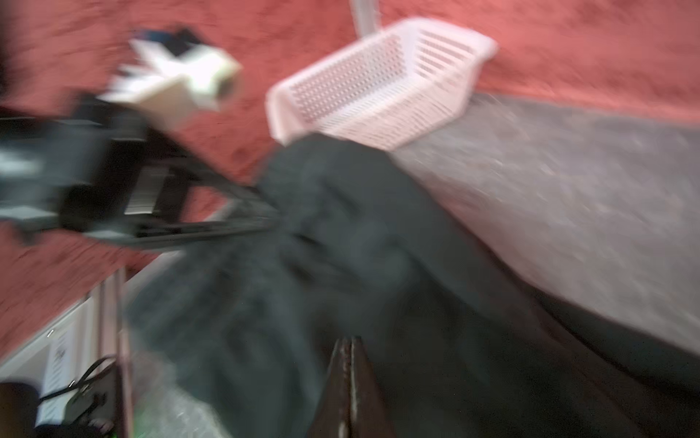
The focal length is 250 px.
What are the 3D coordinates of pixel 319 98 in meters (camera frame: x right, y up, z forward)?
(-0.058, 0.242, 0.559)

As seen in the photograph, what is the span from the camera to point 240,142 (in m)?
0.540

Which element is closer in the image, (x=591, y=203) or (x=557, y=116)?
(x=591, y=203)

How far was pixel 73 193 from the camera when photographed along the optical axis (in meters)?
0.112

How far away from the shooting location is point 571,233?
0.270 meters

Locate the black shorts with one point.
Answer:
(378,246)

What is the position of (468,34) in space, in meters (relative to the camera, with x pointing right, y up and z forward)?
(0.200, 0.270, 0.397)

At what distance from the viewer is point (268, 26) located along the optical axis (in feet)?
1.583

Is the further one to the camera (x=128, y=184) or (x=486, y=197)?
(x=486, y=197)

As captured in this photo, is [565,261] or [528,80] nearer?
[565,261]

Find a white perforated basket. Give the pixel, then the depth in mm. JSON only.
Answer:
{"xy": [378, 76], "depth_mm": 559}

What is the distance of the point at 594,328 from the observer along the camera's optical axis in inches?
7.93

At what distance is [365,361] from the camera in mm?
79

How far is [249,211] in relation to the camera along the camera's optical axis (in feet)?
0.540

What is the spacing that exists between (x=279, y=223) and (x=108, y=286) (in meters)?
0.533

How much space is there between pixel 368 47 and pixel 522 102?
315 mm

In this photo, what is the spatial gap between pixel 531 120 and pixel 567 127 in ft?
0.155

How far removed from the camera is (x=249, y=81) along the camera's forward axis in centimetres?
50.3

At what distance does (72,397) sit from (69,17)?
489mm
